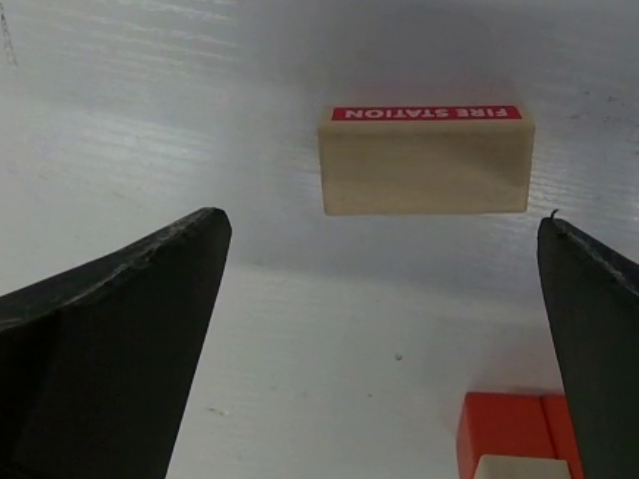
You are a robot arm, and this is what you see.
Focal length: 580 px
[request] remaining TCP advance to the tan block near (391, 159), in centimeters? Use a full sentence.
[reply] Projected onto the approach axis, the distance from the fingertips to the tan block near (391, 159) comes to 1.9 cm.
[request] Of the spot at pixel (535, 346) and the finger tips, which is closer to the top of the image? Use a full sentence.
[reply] The finger tips are nearer the top of the image than the spot at pixel (535, 346).
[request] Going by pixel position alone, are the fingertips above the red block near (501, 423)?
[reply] Yes.
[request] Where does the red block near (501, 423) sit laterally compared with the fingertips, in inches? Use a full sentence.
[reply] The side-to-side move that centers the gripper on the red block near (501, 423) is 1.7 in right.
